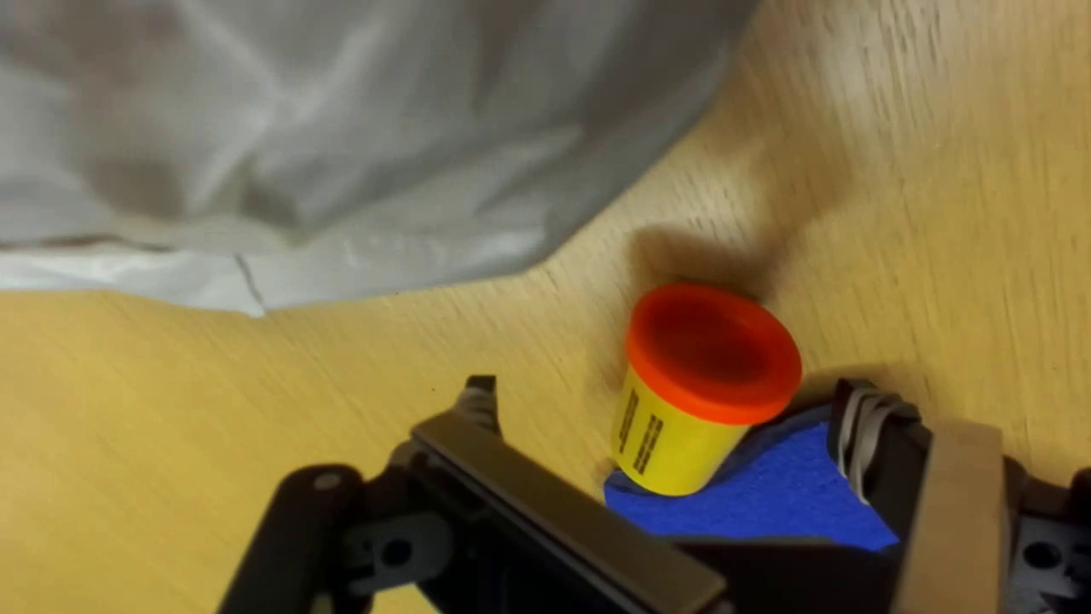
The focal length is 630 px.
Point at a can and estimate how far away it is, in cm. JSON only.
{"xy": [713, 376], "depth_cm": 17.2}
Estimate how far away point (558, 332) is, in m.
0.216
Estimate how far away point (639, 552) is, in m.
0.083
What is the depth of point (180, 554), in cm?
31.8
